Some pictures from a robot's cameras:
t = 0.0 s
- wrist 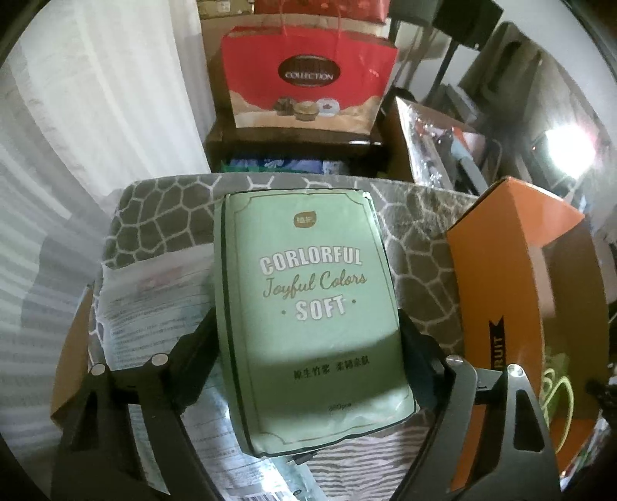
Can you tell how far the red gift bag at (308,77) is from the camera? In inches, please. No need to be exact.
roughly 15 inches
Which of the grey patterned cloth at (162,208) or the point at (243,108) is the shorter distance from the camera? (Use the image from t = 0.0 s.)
the grey patterned cloth at (162,208)
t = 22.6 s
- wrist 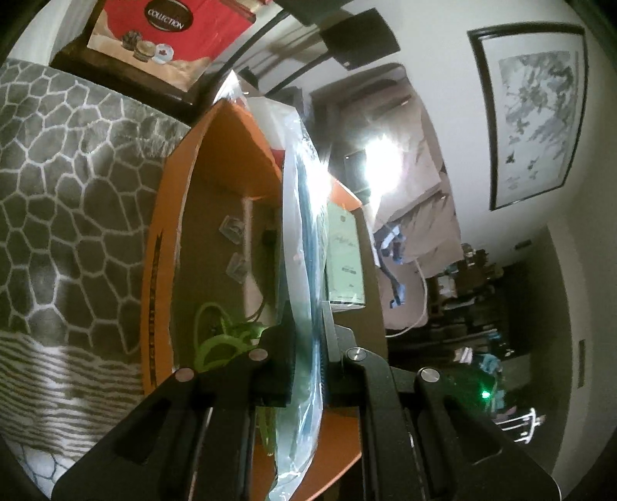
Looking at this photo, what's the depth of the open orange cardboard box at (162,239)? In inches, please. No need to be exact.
roughly 5 inches
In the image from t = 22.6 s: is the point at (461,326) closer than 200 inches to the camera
yep
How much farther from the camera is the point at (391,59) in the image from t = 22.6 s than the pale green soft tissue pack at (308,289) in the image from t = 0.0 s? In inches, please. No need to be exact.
25 inches
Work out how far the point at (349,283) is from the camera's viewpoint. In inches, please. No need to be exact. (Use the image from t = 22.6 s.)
roughly 10 inches
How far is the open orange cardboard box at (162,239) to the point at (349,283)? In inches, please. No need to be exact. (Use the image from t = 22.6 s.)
roughly 8 inches
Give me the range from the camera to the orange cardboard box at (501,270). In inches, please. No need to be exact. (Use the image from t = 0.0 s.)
roughly 5 inches
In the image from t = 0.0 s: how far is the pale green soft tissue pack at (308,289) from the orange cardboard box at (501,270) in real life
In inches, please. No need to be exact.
roughly 6 inches
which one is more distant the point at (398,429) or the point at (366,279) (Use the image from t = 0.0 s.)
the point at (398,429)
